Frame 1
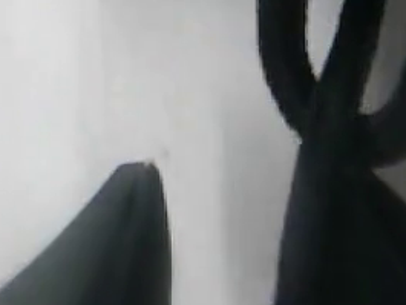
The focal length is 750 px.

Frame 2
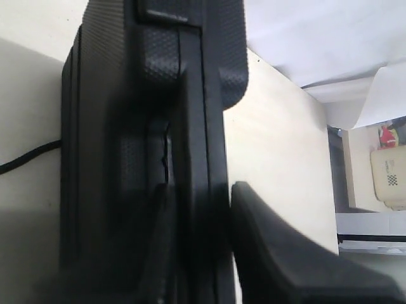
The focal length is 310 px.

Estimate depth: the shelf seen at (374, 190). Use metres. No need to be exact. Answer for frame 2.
I'd estimate 1.06 m.
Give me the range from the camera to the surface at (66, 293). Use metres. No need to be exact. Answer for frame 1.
The surface at (66, 293) sits about 0.08 m away.
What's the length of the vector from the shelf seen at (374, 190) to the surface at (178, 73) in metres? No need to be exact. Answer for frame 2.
1.14 m
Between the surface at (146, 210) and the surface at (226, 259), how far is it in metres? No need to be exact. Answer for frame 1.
Estimated: 0.06 m.
